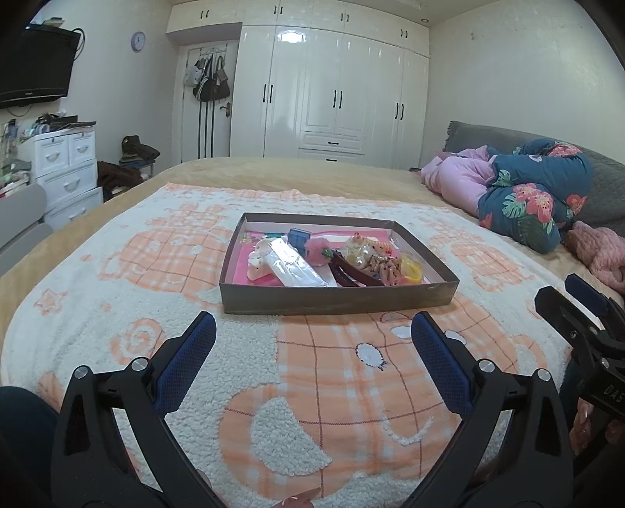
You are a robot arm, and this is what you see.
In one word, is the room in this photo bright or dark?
Bright
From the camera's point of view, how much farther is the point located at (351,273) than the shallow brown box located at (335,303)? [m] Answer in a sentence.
The point located at (351,273) is farther from the camera than the shallow brown box located at (335,303) by 0.05 metres.
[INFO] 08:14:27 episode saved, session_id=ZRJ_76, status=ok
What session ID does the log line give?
ZRJ_76
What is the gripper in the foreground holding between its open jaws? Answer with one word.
Nothing
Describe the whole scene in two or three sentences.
A bedroom is seen from just above a bed covered with a fuzzy white and peach blanket, where a shallow gray box with a pink lining holds an assortment of small items. Black gripper jaws reach in from the bottom and right edges. Behind the bed are tall white cabinets, a white chest of drawers, a wall-mounted TV and a door with bags hanging on it.
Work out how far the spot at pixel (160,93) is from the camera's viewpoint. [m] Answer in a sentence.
Measured from the camera, the spot at pixel (160,93) is 2.09 metres away.
